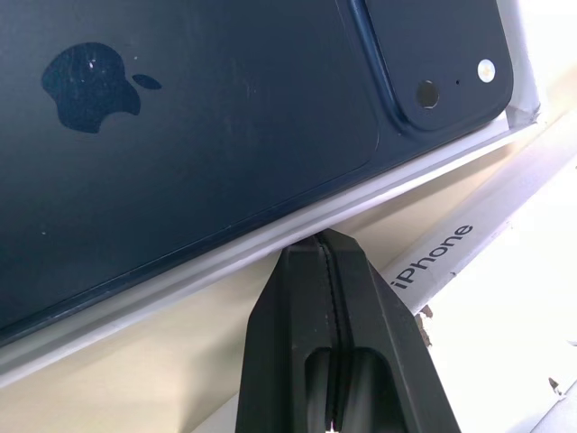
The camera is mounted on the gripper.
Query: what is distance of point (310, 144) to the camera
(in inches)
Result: 3.2 in.
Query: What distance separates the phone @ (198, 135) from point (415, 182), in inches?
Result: 2.1 in.
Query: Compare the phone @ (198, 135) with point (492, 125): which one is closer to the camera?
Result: The phone @ (198, 135).
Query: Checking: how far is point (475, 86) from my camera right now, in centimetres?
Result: 9.2 cm.
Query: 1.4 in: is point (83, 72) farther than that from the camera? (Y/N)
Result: Y.
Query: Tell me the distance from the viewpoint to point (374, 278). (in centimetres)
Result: 7.3 cm.
